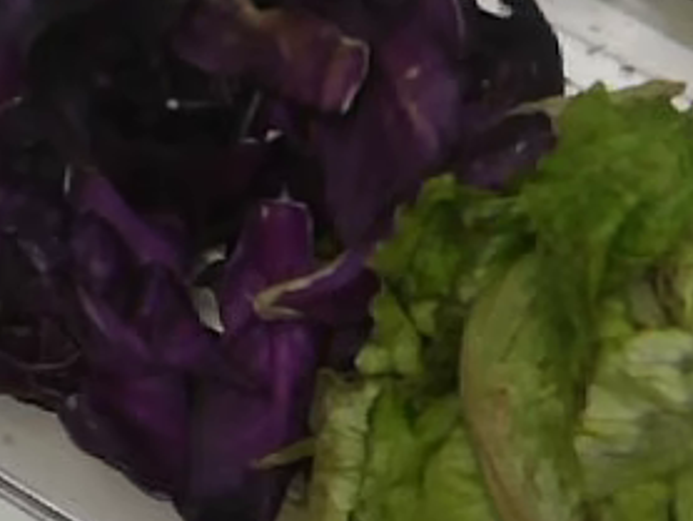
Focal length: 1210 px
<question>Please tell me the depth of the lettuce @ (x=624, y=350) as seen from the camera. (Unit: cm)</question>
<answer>20.6</answer>
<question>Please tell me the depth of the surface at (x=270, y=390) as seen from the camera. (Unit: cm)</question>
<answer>23.7</answer>
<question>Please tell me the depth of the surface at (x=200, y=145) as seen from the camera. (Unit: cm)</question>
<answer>23.2</answer>
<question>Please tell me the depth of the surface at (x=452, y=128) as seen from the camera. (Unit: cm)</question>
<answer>22.9</answer>
